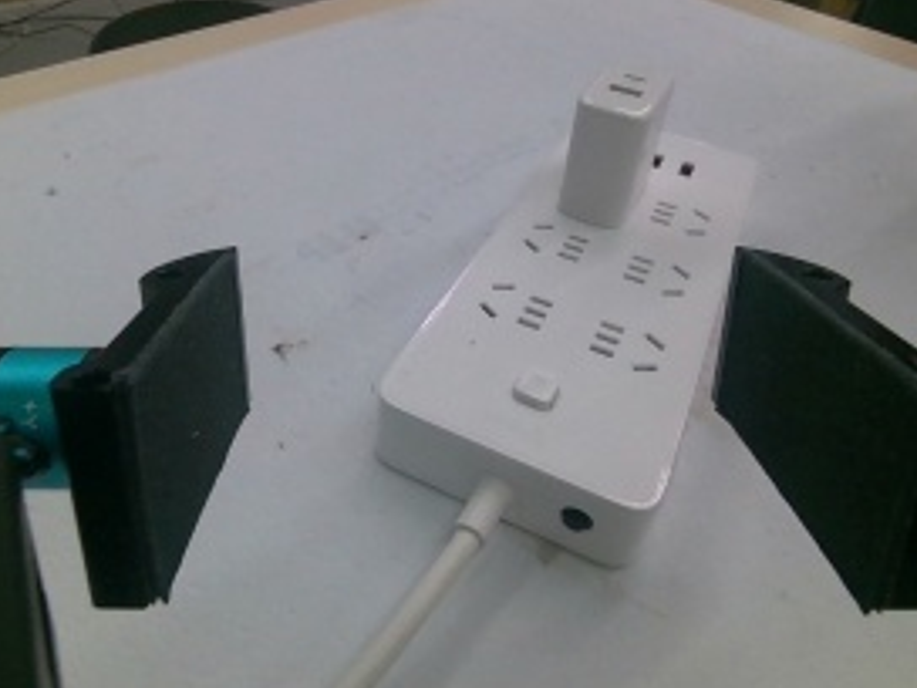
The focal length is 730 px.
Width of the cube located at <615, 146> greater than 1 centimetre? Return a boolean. true
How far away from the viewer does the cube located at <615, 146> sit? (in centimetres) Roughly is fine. 27 centimetres
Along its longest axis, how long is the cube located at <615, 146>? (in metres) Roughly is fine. 0.06 metres
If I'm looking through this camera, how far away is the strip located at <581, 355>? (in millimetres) 235 millimetres
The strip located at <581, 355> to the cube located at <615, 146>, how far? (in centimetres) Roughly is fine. 8 centimetres
